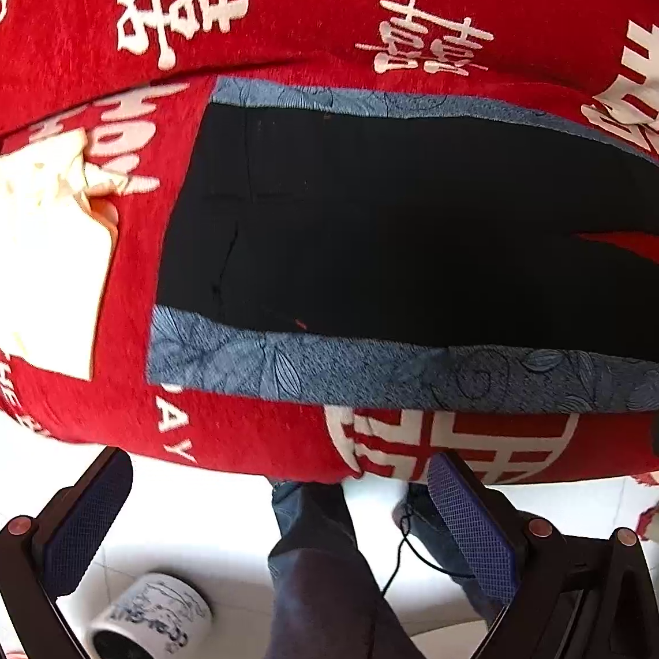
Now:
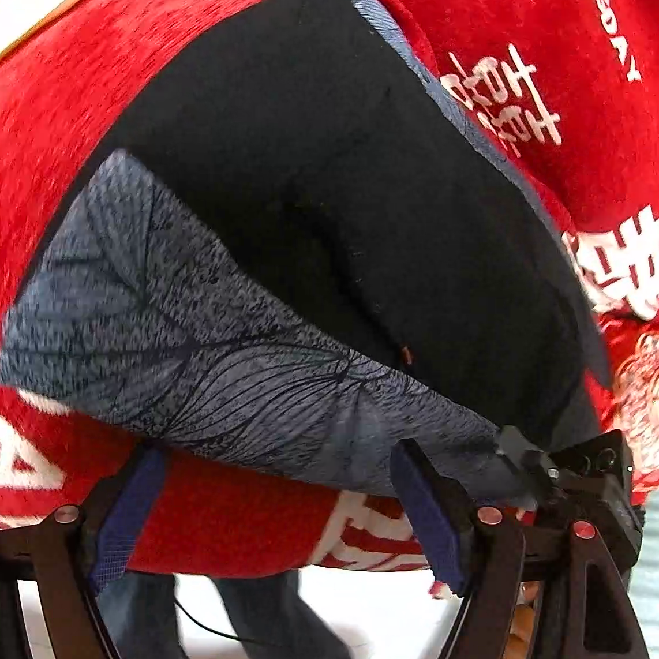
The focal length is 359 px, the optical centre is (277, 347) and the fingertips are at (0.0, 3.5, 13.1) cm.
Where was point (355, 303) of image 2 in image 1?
[261, 311]
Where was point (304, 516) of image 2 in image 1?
[309, 423]
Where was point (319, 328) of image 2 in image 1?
[247, 328]
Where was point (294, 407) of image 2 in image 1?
[246, 365]
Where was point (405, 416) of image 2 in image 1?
[303, 355]
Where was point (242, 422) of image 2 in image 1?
[226, 375]
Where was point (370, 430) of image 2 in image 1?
[284, 366]
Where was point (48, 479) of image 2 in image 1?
[182, 419]
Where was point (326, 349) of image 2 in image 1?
[252, 337]
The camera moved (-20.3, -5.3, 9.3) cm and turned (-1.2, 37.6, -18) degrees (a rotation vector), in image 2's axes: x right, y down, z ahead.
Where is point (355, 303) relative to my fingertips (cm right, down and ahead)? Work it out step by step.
In image 1: (261, 311)
Lens distortion: small
Corrected for the turn = (261, 311) rotated by (1.2, -37.6, 18) degrees = (-1, 242)
Parallax in x = -1 - 355 = -356 px
Pixels from centre = -1 - 277 = -278 px
Depth = (focal length * move right - pixels from centre * move ahead) / parallax = (359 * (-20.3) - (-278) * 9.3) / (-356) = (-7287.7 - (-2585.4)) / (-356) = -4702.3 / (-356) = 13.2 cm
Right of the camera = (x - centre x) * depth / focal length = (355 - 277) * 13.2 / 359 = 2.9 cm
Down from the camera = (y - centre y) * depth / focal length = (303 - 347) * 13.2 / 359 = -1.6 cm
Offset = (right, down, depth) - fingertips = (2.9, -1.6, 13.2) - (0.0, 3.5, 13.1) = (2.9, -5.1, 0.1) cm
Between the fingers? no
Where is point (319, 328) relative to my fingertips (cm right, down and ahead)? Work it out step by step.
In image 1: (247, 328)
Lens distortion: small
Corrected for the turn = (247, 328) rotated by (1.2, -37.6, 18) degrees = (-32, 255)
Parallax in x = -32 - 319 = -351 px
Pixels from centre = -32 - 277 = -309 px
Depth = (focal length * move right - pixels from centre * move ahead) / parallax = (359 * (-20.3) - (-309) * 9.3) / (-351) = (-7287.7 - (-2873.7)) / (-351) = -4414 / (-351) = 12.6 cm
Right of the camera = (x - centre x) * depth / focal length = (319 - 277) * 12.6 / 359 = 1.5 cm
Down from the camera = (y - centre y) * depth / focal length = (328 - 347) * 12.6 / 359 = -0.7 cm
Offset = (right, down, depth) - fingertips = (1.5, -0.7, 12.6) - (0.0, 3.5, 13.1) = (1.5, -4.2, -0.5) cm
Between the fingers? no
